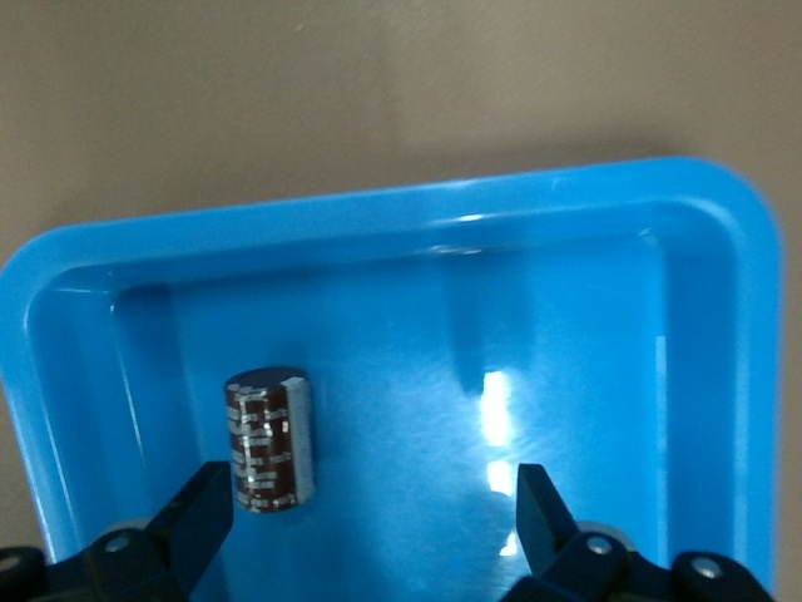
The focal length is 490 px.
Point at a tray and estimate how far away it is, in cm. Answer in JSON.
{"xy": [572, 320], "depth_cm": 18.9}
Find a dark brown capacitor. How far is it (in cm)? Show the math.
Location: (268, 400)
Edges: (231, 443), (310, 436)
Size in the image = sqrt((310 - 231)^2 + (443 - 436)^2) = 79 px
Physical size: about 2.7 cm
Depth = focal length * physical size / size in the image = 490 * 2.7 / 79 = 16.7 cm
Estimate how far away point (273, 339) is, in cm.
19.1
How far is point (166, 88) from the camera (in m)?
0.178
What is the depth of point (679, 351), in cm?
18.4
